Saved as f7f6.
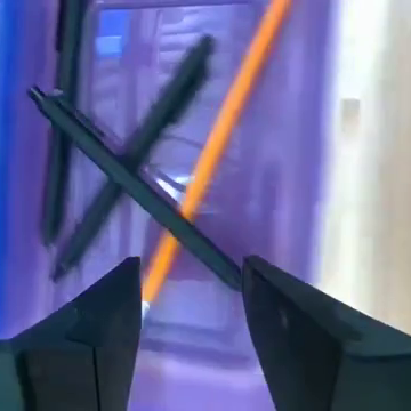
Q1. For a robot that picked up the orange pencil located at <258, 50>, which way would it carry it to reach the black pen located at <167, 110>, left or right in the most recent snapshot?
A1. left

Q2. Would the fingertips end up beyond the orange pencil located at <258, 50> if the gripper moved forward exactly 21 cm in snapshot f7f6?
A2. yes

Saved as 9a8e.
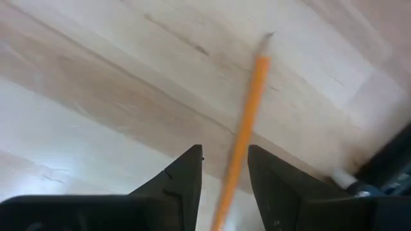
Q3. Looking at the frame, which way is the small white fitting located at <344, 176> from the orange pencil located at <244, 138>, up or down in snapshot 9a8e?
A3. down

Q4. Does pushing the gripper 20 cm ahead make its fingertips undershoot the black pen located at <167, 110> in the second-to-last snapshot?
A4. no

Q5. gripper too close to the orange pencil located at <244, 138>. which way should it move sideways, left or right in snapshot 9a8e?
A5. left

